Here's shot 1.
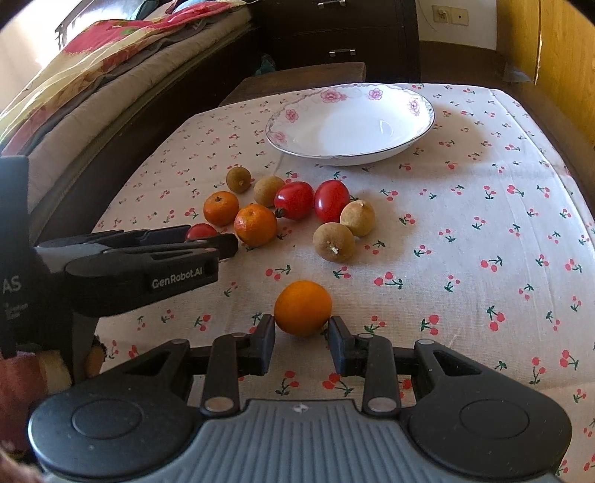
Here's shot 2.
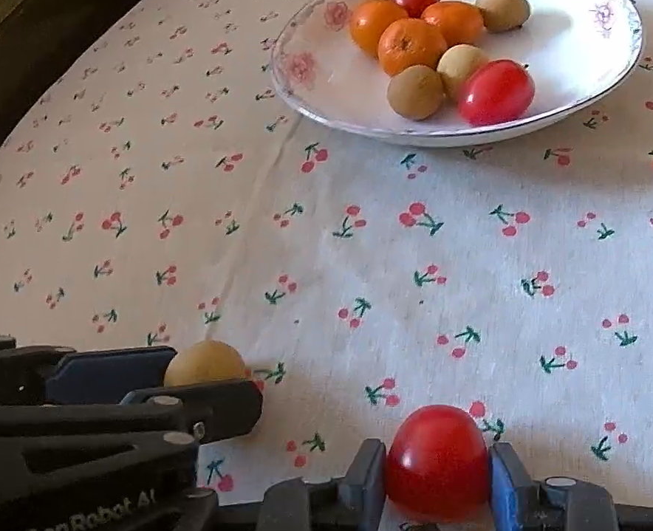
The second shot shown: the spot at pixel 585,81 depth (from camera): 22.6 centimetres
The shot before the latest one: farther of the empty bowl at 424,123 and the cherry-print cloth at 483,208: the empty bowl
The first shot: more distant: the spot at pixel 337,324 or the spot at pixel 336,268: the spot at pixel 336,268
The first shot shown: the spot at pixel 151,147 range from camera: 43.3 centimetres
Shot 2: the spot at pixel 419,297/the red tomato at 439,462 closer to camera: the red tomato at 439,462
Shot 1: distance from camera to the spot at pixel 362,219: 19.0 centimetres
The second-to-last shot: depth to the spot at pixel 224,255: 21.0 centimetres
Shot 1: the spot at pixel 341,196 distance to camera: 20.7 centimetres
